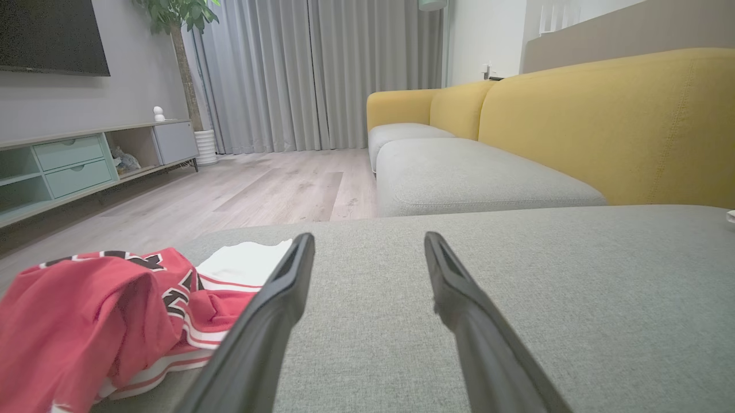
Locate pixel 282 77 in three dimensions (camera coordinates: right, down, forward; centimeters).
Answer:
(-105.0, -173.7, 340.1)

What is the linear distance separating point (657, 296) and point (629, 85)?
2.393 ft

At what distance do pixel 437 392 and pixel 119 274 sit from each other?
226mm

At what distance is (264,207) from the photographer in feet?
5.581

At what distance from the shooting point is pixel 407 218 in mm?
484

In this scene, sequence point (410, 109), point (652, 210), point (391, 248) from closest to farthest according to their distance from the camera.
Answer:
point (391, 248)
point (652, 210)
point (410, 109)

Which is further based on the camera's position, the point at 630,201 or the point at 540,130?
the point at 540,130

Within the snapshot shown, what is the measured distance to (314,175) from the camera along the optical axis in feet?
7.802

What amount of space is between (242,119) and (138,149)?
5.118 feet

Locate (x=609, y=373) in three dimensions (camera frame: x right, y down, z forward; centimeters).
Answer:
(17.8, 11.4, 19.8)

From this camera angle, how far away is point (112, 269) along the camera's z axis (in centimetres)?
18.0

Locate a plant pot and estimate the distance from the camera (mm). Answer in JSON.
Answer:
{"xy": [206, 145], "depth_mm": 2939}

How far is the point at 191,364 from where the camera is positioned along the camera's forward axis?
0.222m

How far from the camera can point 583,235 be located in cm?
38.0

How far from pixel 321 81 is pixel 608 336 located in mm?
3750

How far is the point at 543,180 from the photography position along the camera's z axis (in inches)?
29.51

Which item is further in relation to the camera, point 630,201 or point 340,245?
point 630,201

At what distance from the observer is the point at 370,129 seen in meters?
2.957

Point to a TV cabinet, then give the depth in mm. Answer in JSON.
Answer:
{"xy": [75, 160], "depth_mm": 1526}
